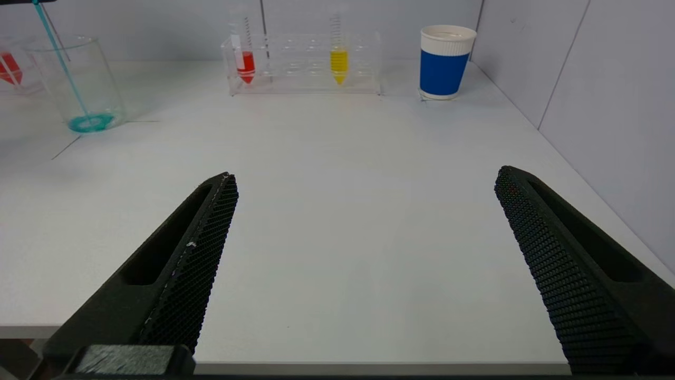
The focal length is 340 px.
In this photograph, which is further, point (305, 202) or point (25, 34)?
point (25, 34)

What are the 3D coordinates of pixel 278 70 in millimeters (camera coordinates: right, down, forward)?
(-109, -220, 610)

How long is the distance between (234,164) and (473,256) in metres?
0.263

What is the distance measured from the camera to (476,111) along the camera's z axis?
0.489 meters

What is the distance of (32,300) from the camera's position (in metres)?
0.245

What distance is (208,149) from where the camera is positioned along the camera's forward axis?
40.8 centimetres

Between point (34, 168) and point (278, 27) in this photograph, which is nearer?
point (34, 168)

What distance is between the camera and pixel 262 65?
0.567 metres

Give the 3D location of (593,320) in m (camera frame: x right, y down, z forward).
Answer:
(0.055, 0.027, 0.074)

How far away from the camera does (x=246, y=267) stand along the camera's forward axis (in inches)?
10.58

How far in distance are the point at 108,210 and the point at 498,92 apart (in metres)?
0.550

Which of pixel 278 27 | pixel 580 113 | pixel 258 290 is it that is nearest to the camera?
pixel 258 290

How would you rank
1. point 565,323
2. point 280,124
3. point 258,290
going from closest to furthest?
point 565,323 → point 258,290 → point 280,124

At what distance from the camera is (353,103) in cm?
51.0

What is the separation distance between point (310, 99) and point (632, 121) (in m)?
0.383

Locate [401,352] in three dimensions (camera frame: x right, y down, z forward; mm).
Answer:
(38, 99, 214)

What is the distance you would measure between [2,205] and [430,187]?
419 mm

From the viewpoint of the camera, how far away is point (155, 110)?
49.6 cm

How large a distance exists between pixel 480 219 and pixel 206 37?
60.7 centimetres

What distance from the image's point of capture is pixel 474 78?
0.591 metres

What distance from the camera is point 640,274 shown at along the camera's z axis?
76mm

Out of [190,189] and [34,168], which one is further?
[34,168]

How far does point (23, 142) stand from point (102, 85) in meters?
0.120
